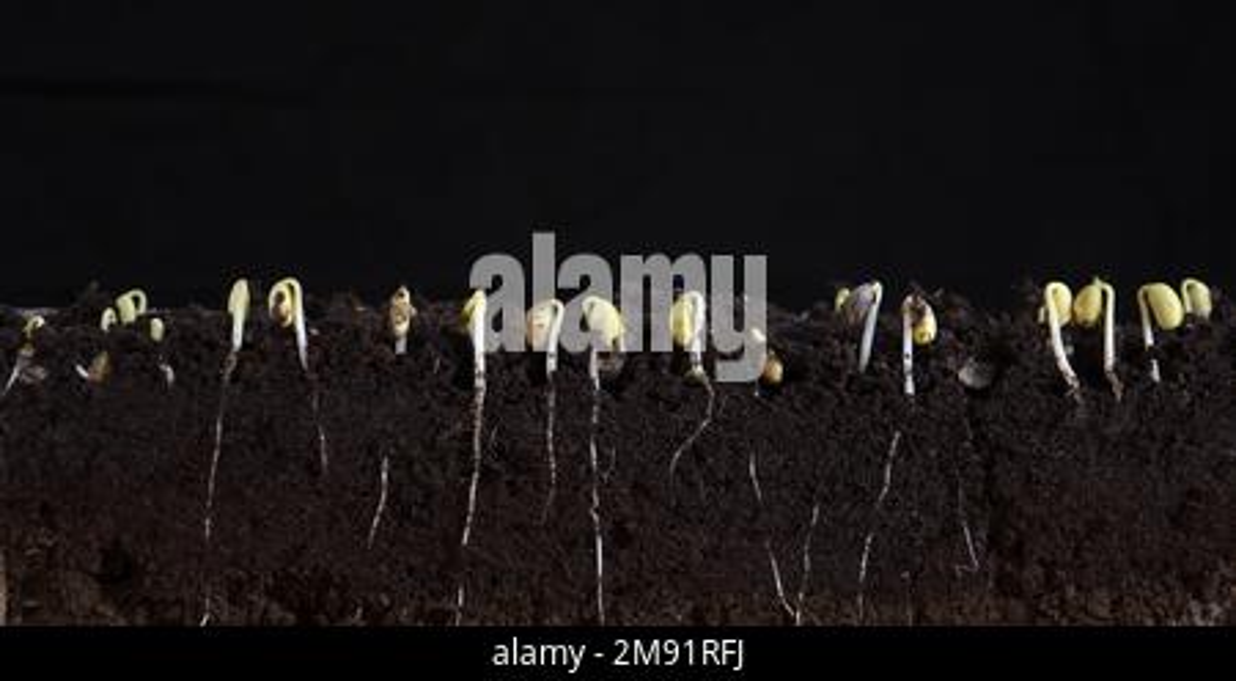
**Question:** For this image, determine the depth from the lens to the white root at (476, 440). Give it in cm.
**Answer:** 53.7

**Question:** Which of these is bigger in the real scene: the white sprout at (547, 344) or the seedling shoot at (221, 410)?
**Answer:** seedling shoot

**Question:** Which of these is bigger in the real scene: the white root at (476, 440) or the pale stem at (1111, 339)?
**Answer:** white root

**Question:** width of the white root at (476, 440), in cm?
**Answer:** 0.2

